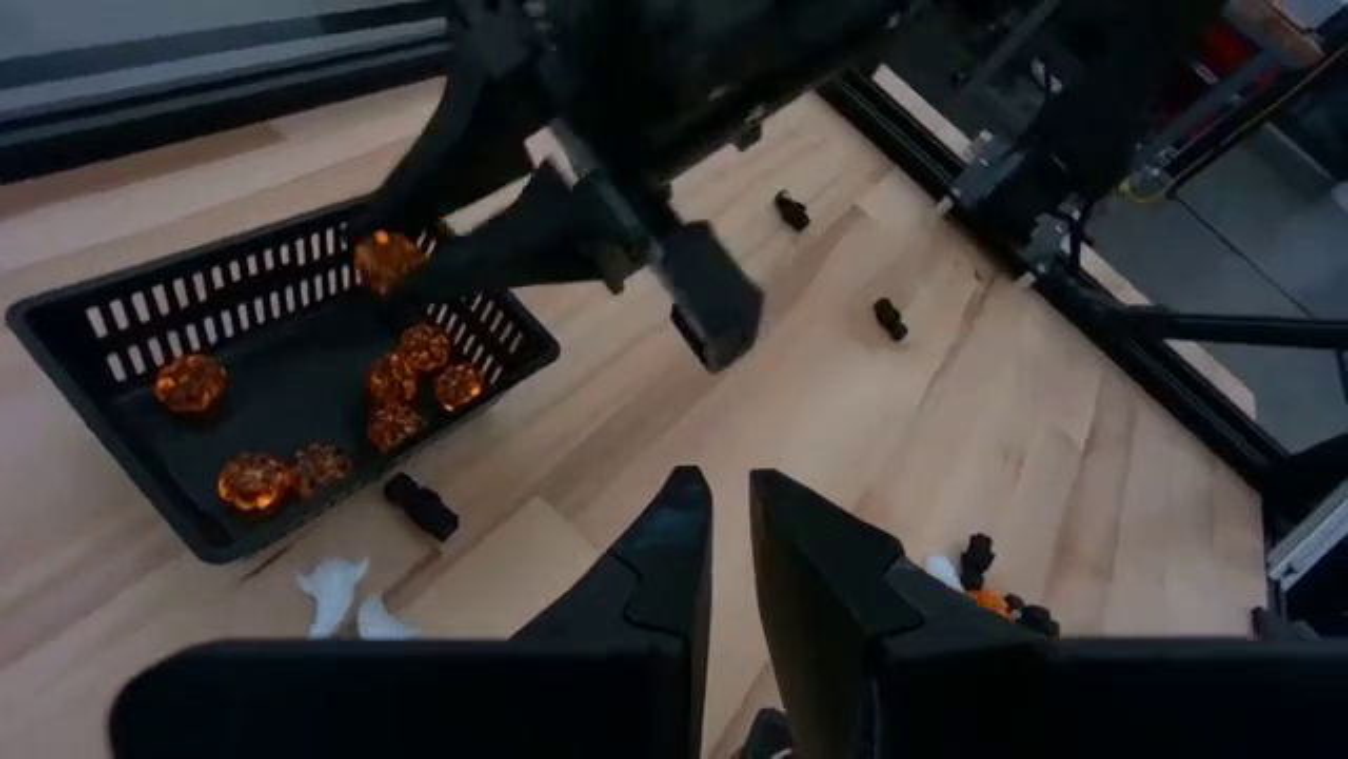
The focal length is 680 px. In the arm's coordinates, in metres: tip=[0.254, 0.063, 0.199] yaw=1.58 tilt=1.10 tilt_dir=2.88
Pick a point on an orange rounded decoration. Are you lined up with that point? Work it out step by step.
Orange rounded decoration: pixel (190, 380)
Where the gripper would land, going straight down: (455, 750)
Offset right in the picture ≈ -0.133 m
Offset up in the picture ≈ 0.118 m
Picture right, in the arm's axes = (cos(yaw), sin(yaw)) = (cos(1.58), sin(1.58)) = (-0.009, 1.000)
Picture up, in the arm's axes = (-sin(yaw), cos(yaw)) = (-1.000, -0.009)
Move = offset right * picture right + offset up * picture up = -0.133 * (-0.009, 1.000) + 0.118 * (-1.000, -0.009) = (-0.117, -0.134) m
Target = tip + move = (0.254, 0.063) + (-0.117, -0.134) = (0.137, -0.071) m
Distance to move = sqrt((-0.117)^2 + (-0.134)^2) = 0.178 m
Lined up (within 0.02 m)? 0.178 >= 0.02, so no
